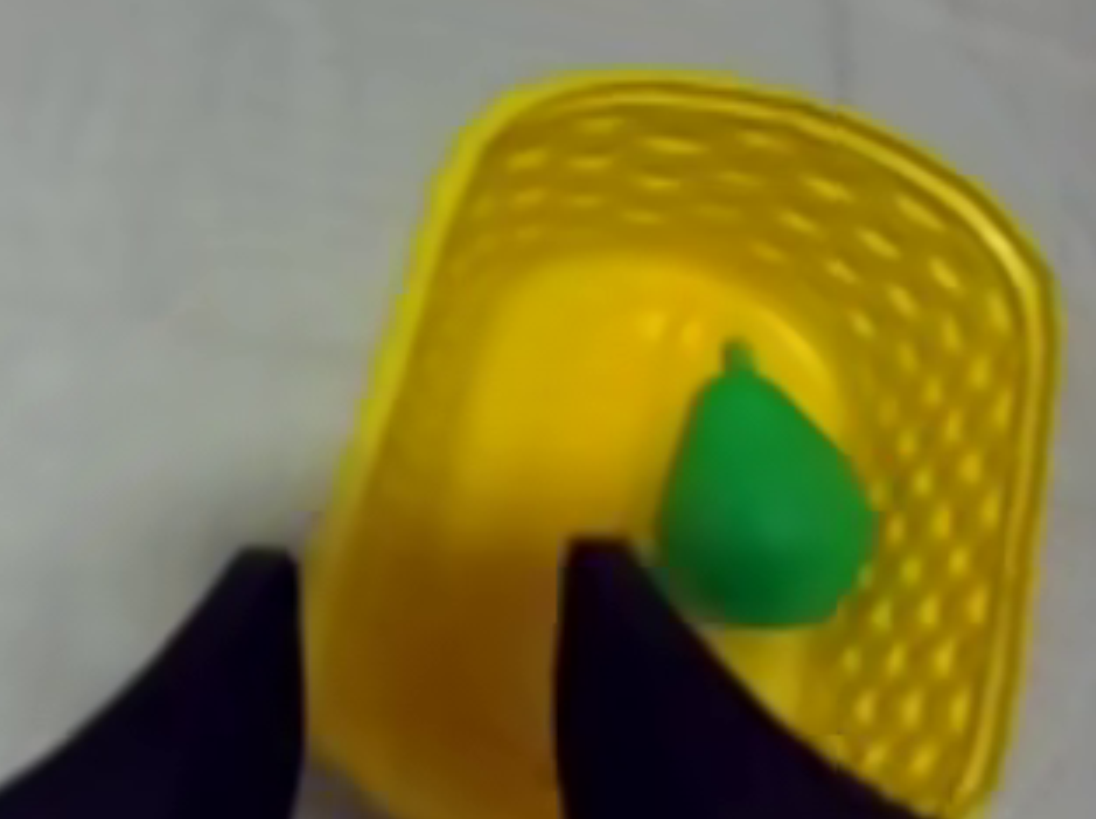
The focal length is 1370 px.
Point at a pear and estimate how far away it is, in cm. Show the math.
Pixel: (768, 523)
Edge pixels: (679, 438), (832, 606)
Size in pixels = sqrt((832 - 679)^2 + (606 - 438)^2) = 227 px
Actual size ≈ 6.9 cm
Depth = focal length * actual size / size in pixels = 1370 * 6.9 / 227 = 41.6 cm
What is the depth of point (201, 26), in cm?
46.7
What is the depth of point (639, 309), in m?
0.445
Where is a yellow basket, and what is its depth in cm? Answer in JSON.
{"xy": [677, 215], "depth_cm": 42.7}
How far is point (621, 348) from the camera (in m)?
0.441
